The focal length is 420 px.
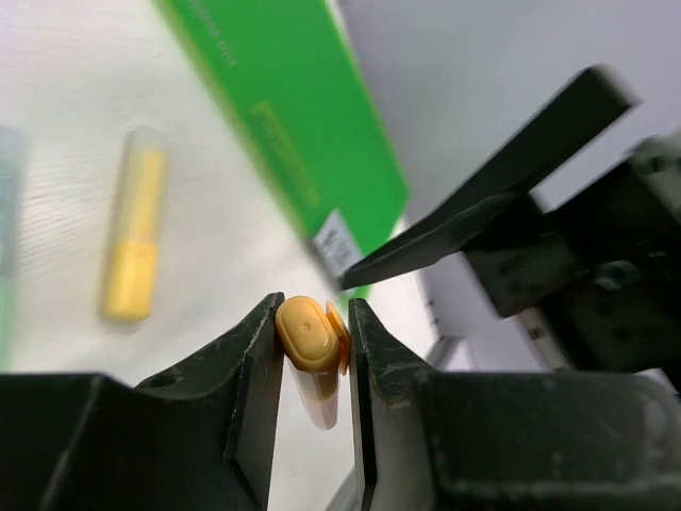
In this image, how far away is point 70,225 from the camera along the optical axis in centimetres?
22.0

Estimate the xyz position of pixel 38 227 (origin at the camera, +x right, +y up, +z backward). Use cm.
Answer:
(-14.8, 1.6, -20.8)

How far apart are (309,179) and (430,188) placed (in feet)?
0.829

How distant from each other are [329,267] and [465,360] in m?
0.367

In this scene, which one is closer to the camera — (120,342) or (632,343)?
(632,343)

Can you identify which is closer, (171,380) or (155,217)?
(171,380)

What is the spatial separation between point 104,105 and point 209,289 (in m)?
0.129

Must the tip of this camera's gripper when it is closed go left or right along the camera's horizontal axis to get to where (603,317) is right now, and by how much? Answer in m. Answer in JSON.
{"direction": "right", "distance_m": 0.116}

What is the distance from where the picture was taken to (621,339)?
0.165 meters

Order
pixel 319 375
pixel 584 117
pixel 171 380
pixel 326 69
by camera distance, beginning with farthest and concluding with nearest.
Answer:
pixel 326 69, pixel 584 117, pixel 319 375, pixel 171 380

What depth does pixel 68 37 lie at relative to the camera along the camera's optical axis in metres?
0.233

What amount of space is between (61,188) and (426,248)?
0.191 meters

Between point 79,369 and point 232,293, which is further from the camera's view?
point 232,293

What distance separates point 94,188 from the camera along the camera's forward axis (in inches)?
9.18

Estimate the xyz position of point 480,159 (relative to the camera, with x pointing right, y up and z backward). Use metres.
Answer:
(0.191, 0.130, -0.538)

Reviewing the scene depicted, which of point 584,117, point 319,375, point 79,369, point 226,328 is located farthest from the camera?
point 226,328

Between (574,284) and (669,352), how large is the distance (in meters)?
0.040

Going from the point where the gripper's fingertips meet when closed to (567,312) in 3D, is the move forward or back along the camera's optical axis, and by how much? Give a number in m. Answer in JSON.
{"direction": "forward", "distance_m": 0.032}

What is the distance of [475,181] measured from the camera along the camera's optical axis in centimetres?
16.5

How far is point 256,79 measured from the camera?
1.140 feet

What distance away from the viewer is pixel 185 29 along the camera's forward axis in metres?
0.300

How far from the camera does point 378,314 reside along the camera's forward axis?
46.7cm

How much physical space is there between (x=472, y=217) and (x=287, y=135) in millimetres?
245

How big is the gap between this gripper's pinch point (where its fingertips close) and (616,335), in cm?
12.1

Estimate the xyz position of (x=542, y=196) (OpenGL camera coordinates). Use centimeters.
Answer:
(26.3, 7.9, -52.0)

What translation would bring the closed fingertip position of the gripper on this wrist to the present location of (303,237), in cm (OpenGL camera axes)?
(-2.1, 3.6, -22.9)

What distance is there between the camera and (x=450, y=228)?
16.4 cm
